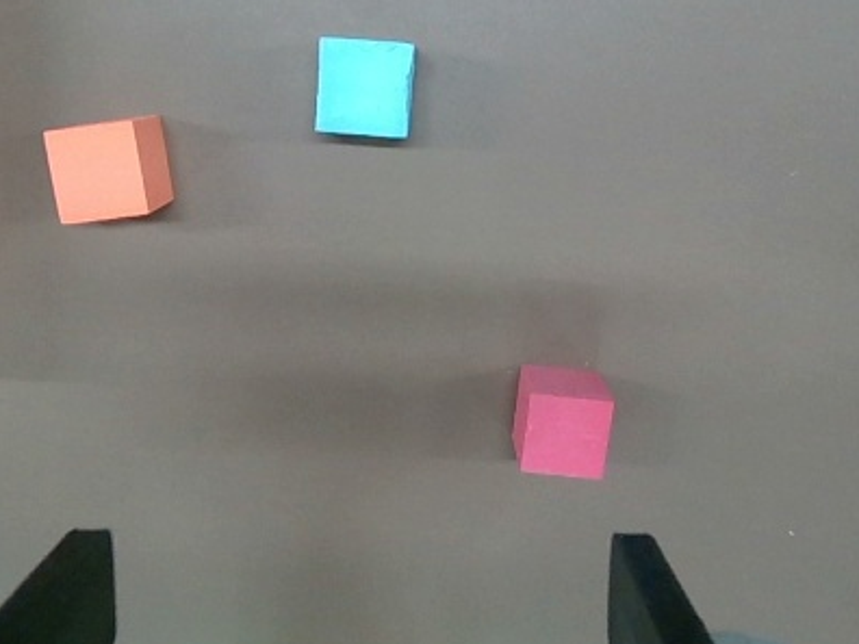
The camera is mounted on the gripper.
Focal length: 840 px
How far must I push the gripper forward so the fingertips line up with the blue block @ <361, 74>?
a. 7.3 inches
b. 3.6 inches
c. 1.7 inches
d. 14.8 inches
d.
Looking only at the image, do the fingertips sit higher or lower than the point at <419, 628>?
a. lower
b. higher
b.
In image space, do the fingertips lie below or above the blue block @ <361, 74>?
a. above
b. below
b.
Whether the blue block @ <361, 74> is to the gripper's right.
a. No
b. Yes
a.
